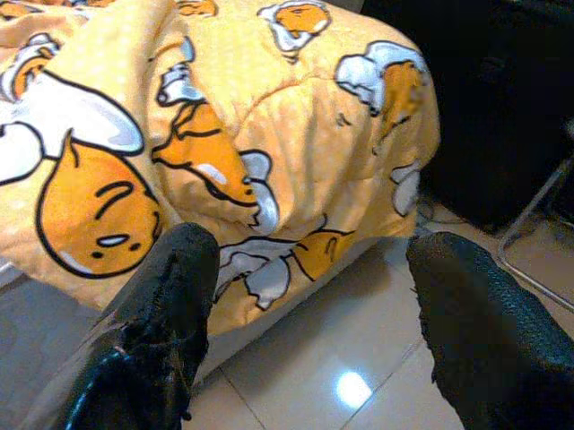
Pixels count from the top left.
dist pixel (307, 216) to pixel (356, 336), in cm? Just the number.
46
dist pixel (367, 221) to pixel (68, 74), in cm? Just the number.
58
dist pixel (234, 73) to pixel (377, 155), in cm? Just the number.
29
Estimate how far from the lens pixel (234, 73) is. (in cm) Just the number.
54
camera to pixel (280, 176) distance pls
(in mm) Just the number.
518
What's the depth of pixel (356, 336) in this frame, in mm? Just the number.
881
